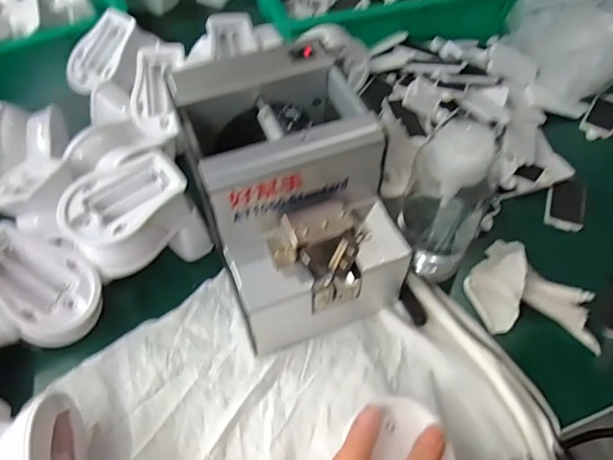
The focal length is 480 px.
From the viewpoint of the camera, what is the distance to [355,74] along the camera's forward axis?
19.66 inches

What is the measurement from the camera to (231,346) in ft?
1.246

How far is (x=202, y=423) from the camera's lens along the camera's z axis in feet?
1.148

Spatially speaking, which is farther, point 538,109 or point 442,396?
point 538,109

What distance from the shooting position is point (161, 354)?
1.244ft

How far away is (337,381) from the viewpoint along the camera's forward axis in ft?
1.197

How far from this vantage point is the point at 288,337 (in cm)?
38.0

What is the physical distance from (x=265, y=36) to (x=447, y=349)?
360mm

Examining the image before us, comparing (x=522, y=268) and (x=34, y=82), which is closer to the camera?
(x=522, y=268)

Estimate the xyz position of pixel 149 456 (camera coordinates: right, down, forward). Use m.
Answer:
(-0.111, 0.160, 0.339)

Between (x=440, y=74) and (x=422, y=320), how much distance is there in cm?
26.7

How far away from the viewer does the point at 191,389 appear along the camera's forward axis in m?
0.364

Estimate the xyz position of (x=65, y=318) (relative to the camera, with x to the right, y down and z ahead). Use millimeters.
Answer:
(-174, 63, 345)

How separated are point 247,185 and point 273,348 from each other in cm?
14.3

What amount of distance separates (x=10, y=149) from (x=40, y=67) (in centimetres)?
13.5

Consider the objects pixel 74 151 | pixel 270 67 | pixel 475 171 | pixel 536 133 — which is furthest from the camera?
pixel 536 133

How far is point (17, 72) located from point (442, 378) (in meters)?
0.518

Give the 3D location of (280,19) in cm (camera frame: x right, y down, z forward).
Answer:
(-2.9, -22.7, 52.0)

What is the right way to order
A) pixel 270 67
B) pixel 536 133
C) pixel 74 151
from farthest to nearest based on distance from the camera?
1. pixel 536 133
2. pixel 74 151
3. pixel 270 67

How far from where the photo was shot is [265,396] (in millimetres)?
359

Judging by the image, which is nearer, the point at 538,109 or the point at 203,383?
the point at 203,383

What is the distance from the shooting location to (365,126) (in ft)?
1.052

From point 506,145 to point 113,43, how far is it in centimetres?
41.3
